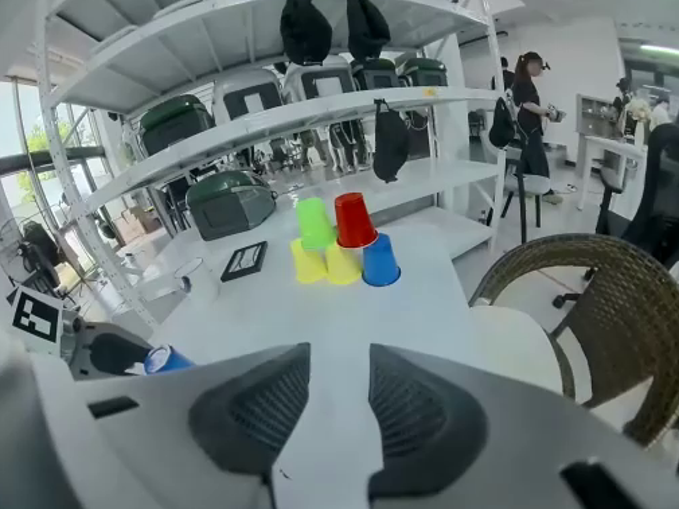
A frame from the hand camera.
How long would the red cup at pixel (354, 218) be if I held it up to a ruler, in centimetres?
9 cm
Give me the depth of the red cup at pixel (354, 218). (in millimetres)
317 mm
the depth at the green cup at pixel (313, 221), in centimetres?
34 cm
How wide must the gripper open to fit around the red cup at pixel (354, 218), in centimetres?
5 cm
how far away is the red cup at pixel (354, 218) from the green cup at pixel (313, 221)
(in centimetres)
7 cm
